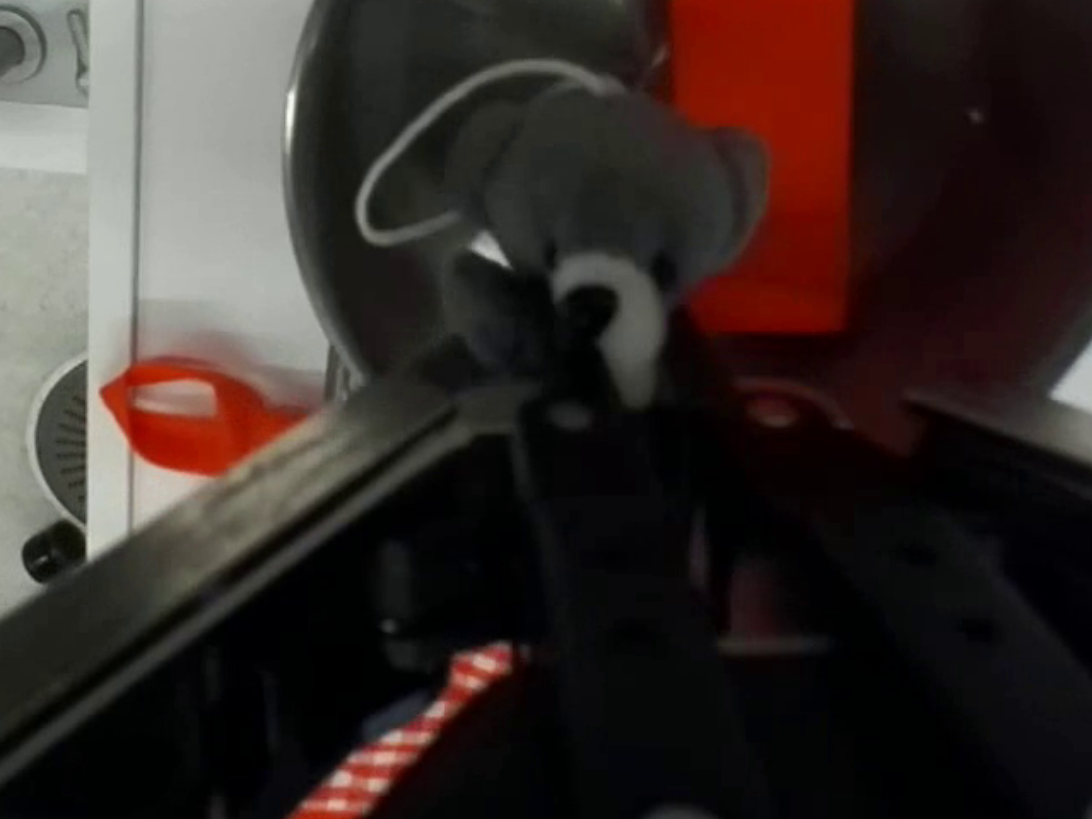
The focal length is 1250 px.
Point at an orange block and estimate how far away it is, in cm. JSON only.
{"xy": [766, 48], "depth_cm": 19.7}
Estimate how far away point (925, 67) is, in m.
0.206
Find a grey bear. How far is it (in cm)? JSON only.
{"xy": [607, 175], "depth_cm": 15.2}
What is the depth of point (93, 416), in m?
0.251
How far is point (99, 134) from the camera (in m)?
0.230
